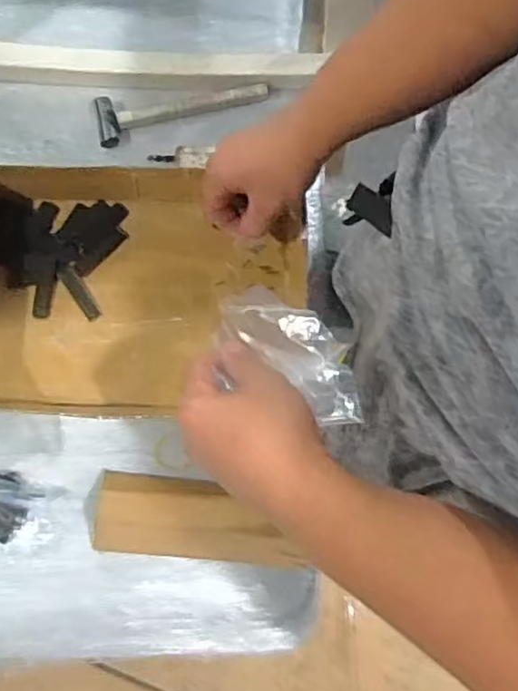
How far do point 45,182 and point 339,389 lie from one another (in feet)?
1.162

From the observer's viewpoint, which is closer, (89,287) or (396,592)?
(396,592)

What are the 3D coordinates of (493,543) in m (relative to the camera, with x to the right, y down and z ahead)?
(0.121, 0.102, 0.348)

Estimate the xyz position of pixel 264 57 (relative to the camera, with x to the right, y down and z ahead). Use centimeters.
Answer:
(0.5, -30.1, 65.7)

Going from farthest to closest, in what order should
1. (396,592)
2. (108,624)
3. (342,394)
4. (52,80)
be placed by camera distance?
(52,80), (108,624), (342,394), (396,592)

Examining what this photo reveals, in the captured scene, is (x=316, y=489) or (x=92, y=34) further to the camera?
(x=92, y=34)

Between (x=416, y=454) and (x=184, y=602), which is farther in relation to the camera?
(x=184, y=602)

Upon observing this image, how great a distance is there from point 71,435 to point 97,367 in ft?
0.219

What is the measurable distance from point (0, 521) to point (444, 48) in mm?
505

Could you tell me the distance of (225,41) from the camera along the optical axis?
0.691m

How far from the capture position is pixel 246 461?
0.382 meters

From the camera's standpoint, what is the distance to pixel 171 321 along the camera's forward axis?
617 millimetres

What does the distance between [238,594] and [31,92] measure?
1.761 feet

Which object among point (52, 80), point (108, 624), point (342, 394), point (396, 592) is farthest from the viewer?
point (52, 80)

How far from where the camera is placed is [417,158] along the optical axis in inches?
15.22

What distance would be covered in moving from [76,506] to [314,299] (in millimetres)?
296

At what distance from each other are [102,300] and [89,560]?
23.3 centimetres

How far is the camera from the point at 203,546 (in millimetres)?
581

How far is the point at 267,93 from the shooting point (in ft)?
2.194

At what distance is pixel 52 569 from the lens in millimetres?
580

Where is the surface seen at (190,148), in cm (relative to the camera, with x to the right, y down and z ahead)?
(-6.8, -19.8, 63.5)

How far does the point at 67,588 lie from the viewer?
1.904 feet

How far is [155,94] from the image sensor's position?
67.0 centimetres
